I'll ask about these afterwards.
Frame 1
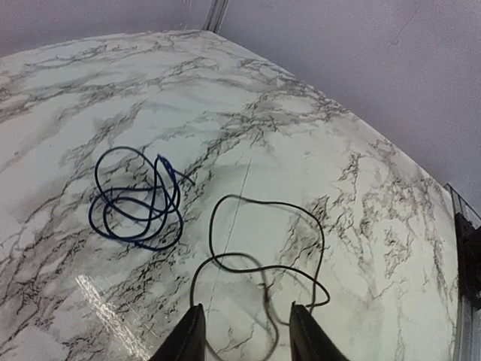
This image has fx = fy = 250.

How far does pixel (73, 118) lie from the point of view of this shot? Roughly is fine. Around 207 mm.
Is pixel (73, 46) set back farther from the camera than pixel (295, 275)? Yes.
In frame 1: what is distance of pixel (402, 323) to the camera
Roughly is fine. Around 167 mm.
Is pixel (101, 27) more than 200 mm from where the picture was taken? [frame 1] Yes.
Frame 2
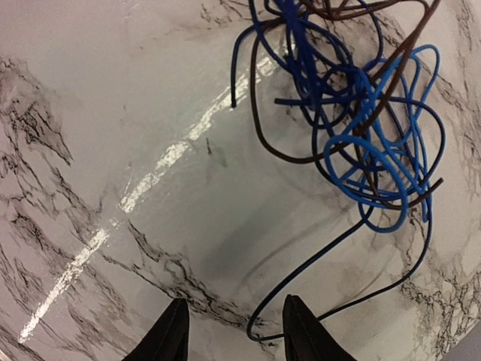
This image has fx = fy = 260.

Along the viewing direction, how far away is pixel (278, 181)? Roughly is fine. Around 105 mm.
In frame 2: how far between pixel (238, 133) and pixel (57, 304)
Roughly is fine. Around 143 mm.
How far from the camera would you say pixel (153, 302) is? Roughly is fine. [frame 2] Around 116 mm.
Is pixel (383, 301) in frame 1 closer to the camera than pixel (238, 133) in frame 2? No.
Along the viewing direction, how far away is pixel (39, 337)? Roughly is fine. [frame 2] Around 124 mm.
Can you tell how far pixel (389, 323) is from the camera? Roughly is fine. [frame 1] Around 164 mm.
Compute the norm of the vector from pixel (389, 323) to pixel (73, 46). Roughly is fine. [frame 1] Around 556 mm.
